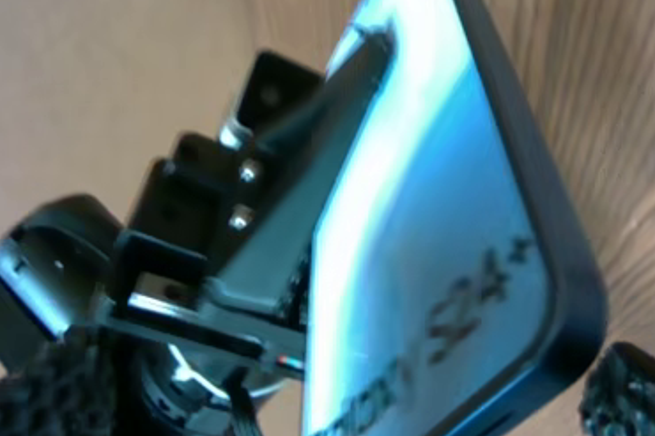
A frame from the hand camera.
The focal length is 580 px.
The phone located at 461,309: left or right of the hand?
Right

